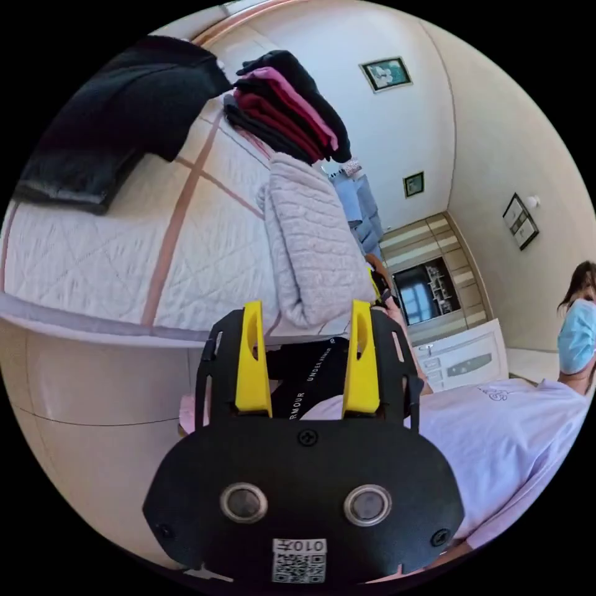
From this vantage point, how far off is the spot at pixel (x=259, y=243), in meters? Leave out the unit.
0.252
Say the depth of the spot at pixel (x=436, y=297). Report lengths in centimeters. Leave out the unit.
328.9
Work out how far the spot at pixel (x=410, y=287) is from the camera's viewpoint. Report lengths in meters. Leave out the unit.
3.645
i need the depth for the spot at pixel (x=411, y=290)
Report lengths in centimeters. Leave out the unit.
362.3
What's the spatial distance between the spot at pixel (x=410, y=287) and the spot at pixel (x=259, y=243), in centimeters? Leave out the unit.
432.2
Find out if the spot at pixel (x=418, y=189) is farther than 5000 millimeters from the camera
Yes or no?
No.
